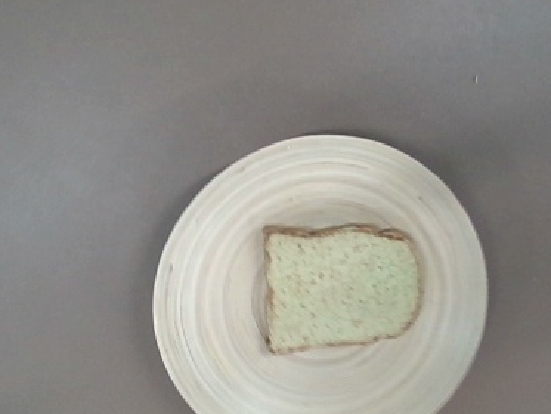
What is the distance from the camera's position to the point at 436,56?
530 mm

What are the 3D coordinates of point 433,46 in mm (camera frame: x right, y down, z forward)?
(144, -145, 529)

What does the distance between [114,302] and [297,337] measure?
0.171 meters

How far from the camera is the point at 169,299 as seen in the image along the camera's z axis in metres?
0.505

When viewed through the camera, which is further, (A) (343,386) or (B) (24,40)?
(A) (343,386)

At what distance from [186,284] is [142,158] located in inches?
4.60

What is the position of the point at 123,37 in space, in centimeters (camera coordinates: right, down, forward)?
(-12.6, -14.0, 50.7)

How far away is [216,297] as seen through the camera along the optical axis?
1.707 ft

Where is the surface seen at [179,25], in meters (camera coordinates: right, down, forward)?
(-0.080, -0.151, 0.510)

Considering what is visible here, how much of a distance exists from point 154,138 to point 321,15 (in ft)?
0.593

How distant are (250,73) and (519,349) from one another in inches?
15.18

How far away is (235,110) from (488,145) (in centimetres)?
24.1

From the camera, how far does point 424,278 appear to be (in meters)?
0.525

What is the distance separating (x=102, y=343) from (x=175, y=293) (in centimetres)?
9.3

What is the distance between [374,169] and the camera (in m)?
0.512

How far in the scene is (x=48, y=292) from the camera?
524mm

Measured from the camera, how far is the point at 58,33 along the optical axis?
1.647 feet

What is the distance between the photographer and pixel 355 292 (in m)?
0.517

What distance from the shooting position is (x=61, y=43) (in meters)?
0.503
